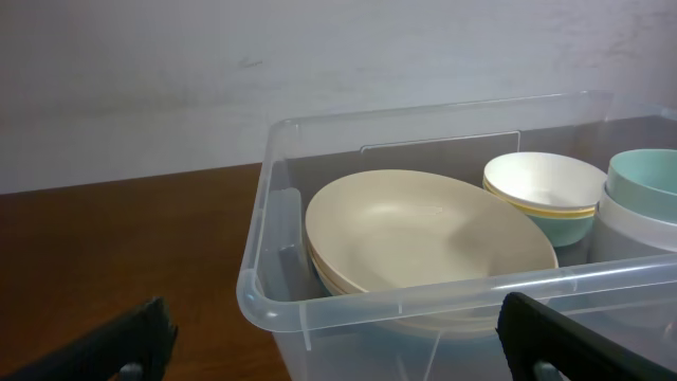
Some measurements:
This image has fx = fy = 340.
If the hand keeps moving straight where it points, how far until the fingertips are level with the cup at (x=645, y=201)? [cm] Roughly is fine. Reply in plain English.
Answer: The forward offset of the cup at (x=645, y=201) from the gripper's fingertips along the tool axis is 13 cm.
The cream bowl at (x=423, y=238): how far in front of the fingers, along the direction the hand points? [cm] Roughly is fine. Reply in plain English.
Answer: The cream bowl at (x=423, y=238) lies ahead of the gripper tips, along the gripper axis, by 22 cm.
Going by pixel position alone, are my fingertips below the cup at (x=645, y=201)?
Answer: Yes.
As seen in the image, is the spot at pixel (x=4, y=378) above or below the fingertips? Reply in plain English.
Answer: In the image, the spot at pixel (x=4, y=378) is below the fingertips.
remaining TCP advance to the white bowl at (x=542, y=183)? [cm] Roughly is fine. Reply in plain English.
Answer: The gripper's remaining advance to be level with the white bowl at (x=542, y=183) is 29 cm.
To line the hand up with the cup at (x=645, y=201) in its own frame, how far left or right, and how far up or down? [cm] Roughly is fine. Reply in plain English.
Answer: The alignment correction needed for the cup at (x=645, y=201) in the gripper's frame is 20 cm right and 3 cm down.
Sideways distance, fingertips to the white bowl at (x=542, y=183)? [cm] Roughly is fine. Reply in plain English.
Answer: Lining my fingers up with the white bowl at (x=542, y=183) takes a sideways move of 24 cm right.
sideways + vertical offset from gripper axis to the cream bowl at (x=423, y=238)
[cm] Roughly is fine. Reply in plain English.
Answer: Aligning the claw with the cream bowl at (x=423, y=238) in the tool frame takes 9 cm right and 13 cm down.
